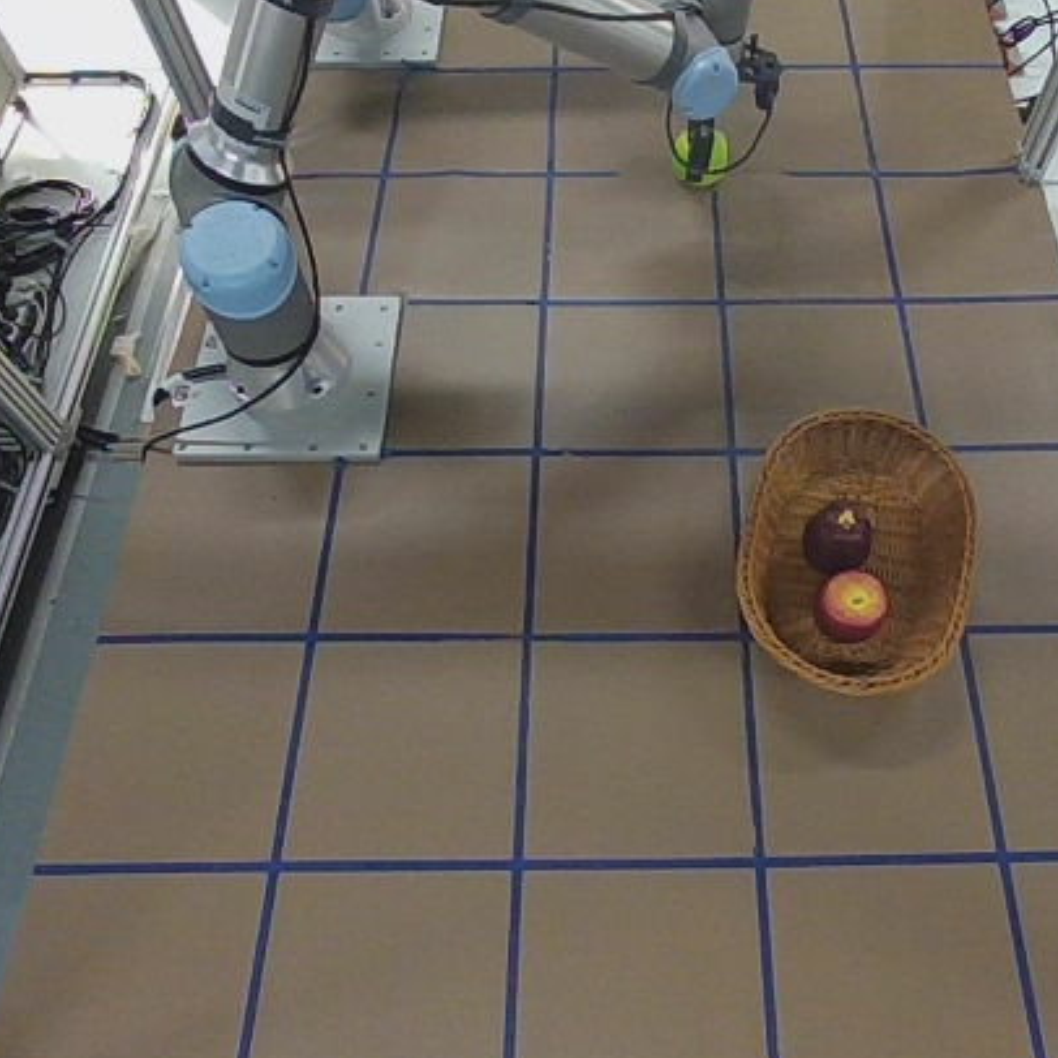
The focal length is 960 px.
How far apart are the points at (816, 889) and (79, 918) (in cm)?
71.0
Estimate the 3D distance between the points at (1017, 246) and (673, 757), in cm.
86.9
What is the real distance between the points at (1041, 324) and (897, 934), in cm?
79.4
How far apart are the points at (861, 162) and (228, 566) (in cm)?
104.8
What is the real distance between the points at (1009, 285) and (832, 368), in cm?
28.9
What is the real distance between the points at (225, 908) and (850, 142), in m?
1.291
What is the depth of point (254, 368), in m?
1.134
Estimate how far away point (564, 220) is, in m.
1.379
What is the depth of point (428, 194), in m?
1.397
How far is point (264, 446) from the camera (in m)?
1.177
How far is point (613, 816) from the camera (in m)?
0.968
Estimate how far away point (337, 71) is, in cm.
153.0
